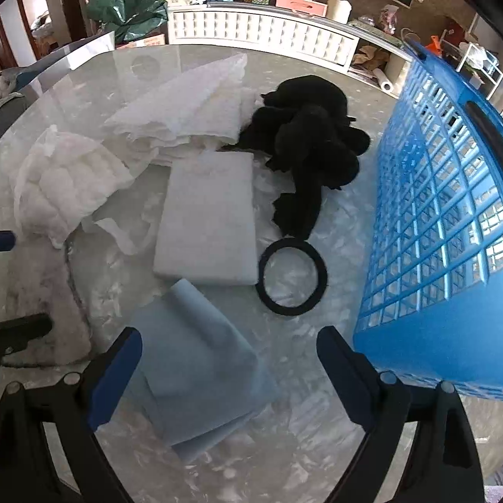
farther of the thin white sheet near column 190, row 104 and the folded light blue cloth near column 197, row 371:
thin white sheet
gripper opening for the white foam block near column 209, row 217 (inches):
2.7
the thin white sheet near column 190, row 104 / the white foam block near column 209, row 217 distance (inches):
4.3
